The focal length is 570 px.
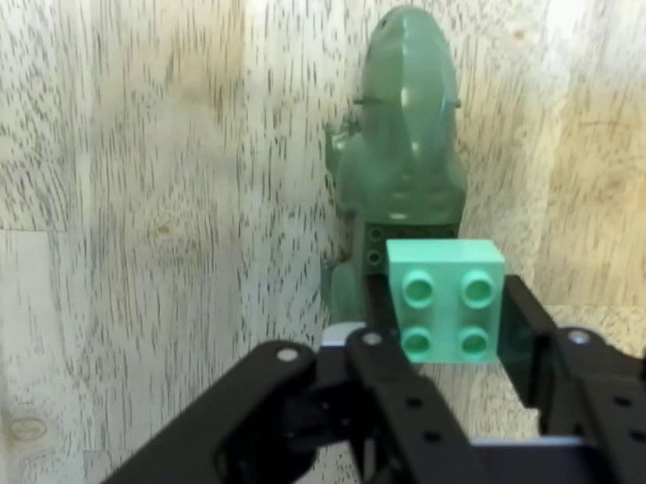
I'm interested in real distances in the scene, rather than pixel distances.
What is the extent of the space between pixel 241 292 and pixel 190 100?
79 mm

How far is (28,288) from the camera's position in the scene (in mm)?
229

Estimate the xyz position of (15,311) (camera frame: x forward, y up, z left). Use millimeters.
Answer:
(231, -28, 122)

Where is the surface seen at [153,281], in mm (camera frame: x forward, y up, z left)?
(233, -16, 68)

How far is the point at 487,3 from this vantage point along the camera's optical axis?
21.1 centimetres

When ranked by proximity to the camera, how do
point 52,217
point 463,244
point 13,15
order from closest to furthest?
point 463,244
point 13,15
point 52,217

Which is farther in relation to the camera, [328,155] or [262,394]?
[328,155]

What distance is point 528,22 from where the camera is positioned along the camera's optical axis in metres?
0.215

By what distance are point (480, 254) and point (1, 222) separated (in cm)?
17.6

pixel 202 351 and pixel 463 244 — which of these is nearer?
pixel 463 244

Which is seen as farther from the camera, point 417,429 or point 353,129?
point 353,129

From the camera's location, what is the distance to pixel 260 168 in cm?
22.3

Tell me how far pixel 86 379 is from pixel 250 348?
0.069m

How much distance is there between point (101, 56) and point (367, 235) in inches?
4.53

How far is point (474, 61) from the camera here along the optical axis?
0.218 m

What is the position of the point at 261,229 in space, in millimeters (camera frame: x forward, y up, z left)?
(231, 5, 25)

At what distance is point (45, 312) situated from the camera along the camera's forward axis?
0.762ft

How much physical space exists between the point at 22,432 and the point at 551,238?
0.792 ft

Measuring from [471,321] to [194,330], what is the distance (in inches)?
4.98

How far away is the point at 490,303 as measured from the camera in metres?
0.158

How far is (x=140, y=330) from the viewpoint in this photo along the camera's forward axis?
239 mm

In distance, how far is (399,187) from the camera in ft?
0.571

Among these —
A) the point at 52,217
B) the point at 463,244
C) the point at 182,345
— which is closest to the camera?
the point at 463,244
